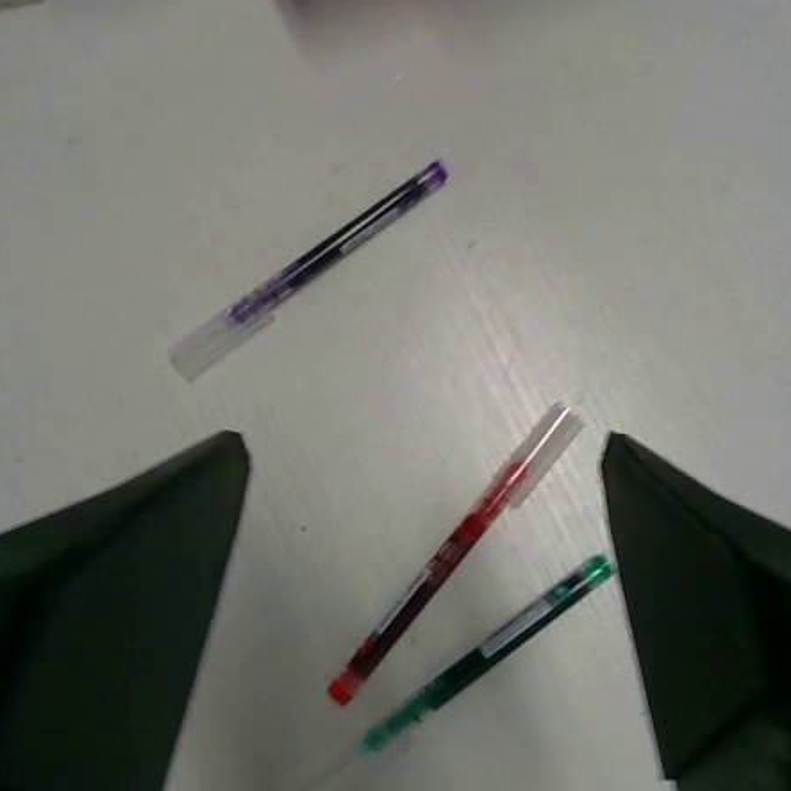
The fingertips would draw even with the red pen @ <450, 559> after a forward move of 3.3 cm.
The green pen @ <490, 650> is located 14.5 cm from the end effector's fingertips.
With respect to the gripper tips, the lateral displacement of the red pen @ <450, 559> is 0.5 cm to the right.
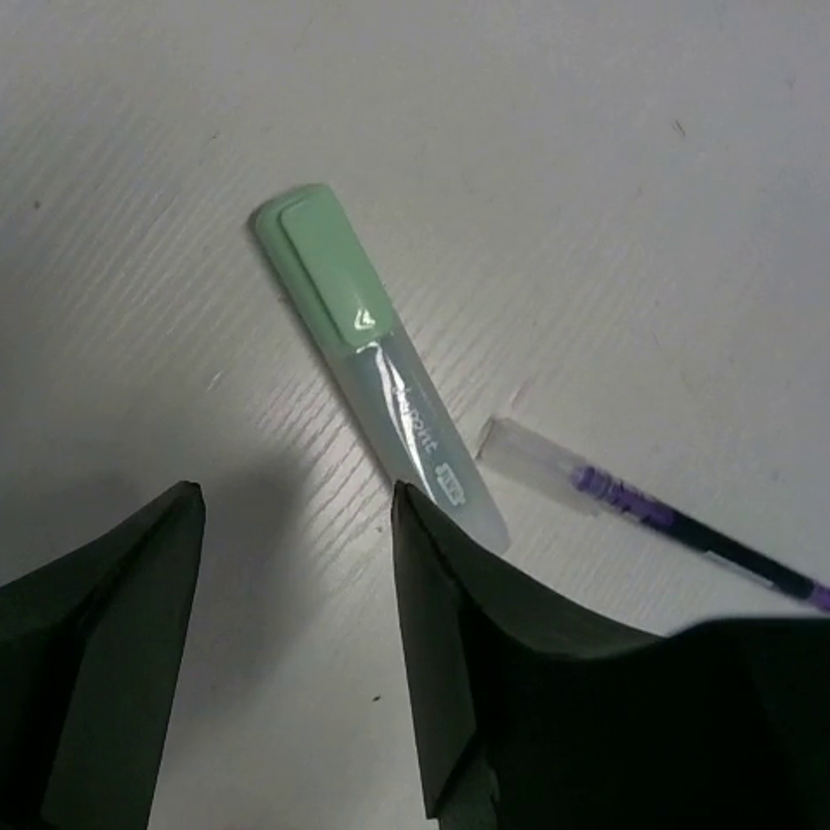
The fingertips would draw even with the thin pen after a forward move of 3.2 cm.
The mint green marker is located 5.0 cm from the end effector's fingertips.
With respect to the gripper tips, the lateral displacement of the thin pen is 11.4 cm to the right.
